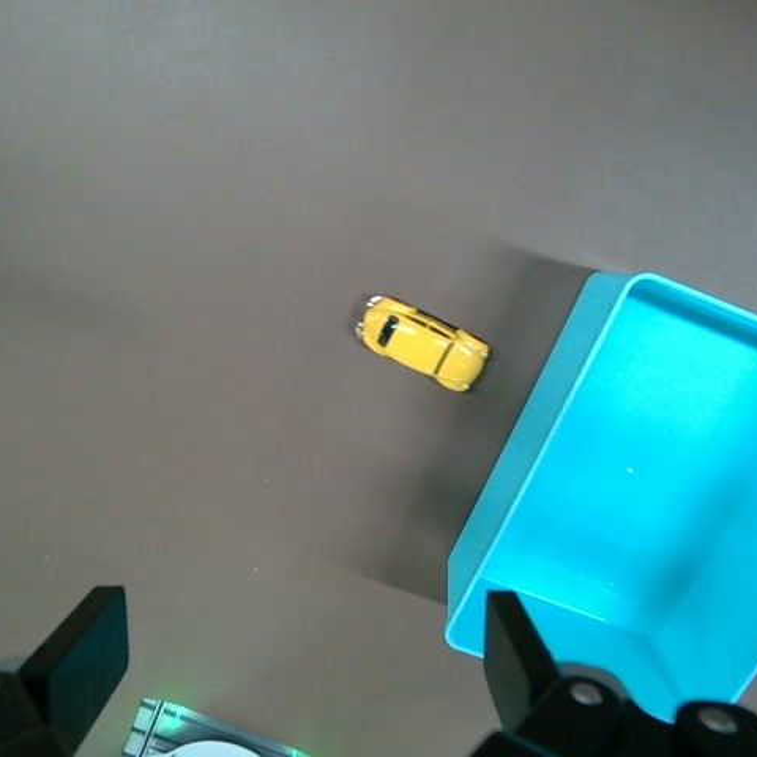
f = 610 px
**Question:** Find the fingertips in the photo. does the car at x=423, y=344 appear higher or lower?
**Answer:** higher

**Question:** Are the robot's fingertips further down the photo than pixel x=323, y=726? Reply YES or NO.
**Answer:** NO

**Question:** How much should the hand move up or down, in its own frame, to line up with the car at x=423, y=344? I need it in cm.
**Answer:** 5.1 up

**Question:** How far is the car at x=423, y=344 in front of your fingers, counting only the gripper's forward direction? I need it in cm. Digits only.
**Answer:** 33.4

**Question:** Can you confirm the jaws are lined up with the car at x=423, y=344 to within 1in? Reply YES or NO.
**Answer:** NO

